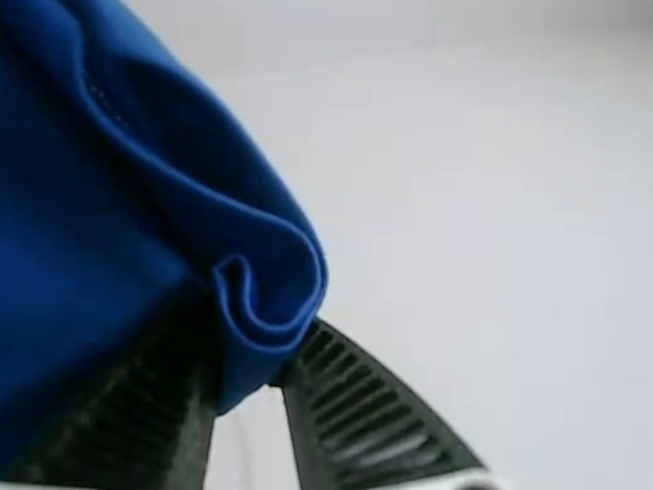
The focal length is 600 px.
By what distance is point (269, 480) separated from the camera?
0.584 metres

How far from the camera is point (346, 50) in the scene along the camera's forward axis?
113.5 centimetres

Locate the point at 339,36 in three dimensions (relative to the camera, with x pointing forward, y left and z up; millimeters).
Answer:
(1125, -25, 392)

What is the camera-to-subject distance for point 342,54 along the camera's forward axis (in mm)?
1139

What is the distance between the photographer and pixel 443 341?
65.8 centimetres

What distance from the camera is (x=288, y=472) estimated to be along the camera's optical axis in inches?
23.15

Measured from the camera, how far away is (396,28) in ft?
3.654

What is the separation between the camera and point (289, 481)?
0.582m

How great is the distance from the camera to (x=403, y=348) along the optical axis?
65.7cm

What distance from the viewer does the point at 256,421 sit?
0.632 metres
